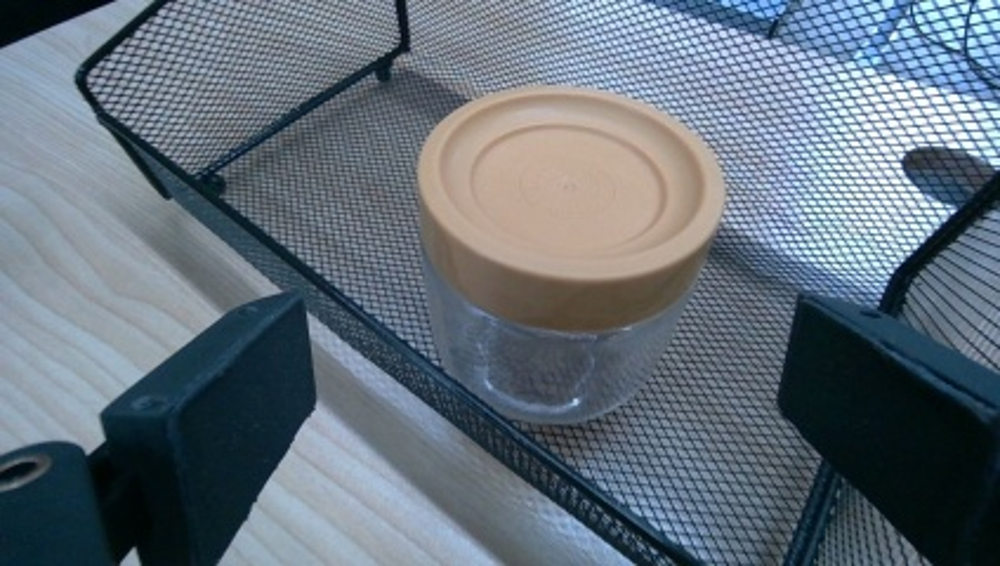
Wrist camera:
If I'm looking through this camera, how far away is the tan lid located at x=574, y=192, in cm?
Roughly 13.3 cm from the viewpoint.
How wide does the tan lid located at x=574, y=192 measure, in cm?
The tan lid located at x=574, y=192: about 7.2 cm.
